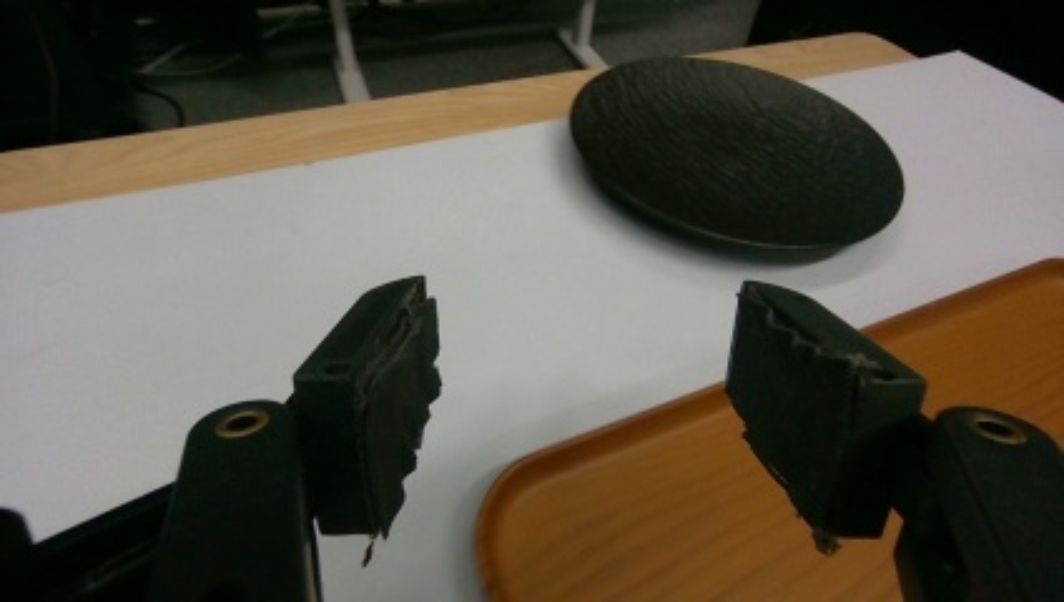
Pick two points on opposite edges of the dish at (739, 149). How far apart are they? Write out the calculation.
Real size ≈ 20.5 cm
Edges: (570, 121), (903, 188)
Size in the image = sqrt((903 - 570)^2 + (188 - 121)^2) = 340 px
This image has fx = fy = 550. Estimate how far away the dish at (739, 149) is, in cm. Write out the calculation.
Depth = focal length * real size / size in the image = 550 * 20.5 / 340 = 33.2 cm
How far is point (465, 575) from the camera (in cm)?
18.7
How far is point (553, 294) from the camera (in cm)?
27.5
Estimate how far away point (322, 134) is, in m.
0.386
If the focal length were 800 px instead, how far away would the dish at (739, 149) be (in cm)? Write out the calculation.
Depth = focal length * real size / size in the image = 800 * 20.5 / 340 = 48.2 cm
